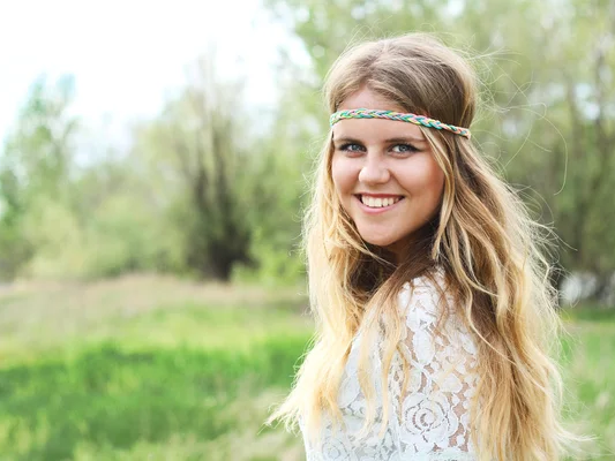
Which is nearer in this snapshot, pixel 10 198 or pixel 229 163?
pixel 229 163

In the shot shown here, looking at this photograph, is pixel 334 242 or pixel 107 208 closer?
pixel 334 242

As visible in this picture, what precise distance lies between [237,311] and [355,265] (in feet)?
34.3

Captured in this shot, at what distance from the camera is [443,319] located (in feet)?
5.22

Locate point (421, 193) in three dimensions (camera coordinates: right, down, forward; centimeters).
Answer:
(28, -9, 178)

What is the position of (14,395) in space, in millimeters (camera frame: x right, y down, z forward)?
(-2539, 1435, 6334)

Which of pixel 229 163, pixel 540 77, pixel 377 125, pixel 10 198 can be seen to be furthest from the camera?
pixel 10 198

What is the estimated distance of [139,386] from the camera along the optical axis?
610 centimetres

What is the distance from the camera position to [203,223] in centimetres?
1868

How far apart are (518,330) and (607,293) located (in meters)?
14.6

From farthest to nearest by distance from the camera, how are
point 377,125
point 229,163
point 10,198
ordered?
point 10,198, point 229,163, point 377,125

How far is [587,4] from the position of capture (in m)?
12.9

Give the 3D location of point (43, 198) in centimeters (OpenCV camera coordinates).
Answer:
(-763, -92, 2111)

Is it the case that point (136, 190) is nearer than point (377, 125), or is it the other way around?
point (377, 125)

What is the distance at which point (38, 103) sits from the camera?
21675 millimetres

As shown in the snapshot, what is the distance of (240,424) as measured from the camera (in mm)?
4892

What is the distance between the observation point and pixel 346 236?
2029 millimetres

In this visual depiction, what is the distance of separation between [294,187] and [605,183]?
6.26m

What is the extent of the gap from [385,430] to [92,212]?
20.5 m

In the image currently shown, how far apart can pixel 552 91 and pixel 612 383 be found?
8.84 m

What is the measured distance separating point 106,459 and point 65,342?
4811mm

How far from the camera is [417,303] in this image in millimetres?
1607

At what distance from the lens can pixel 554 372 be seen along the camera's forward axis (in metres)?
1.85
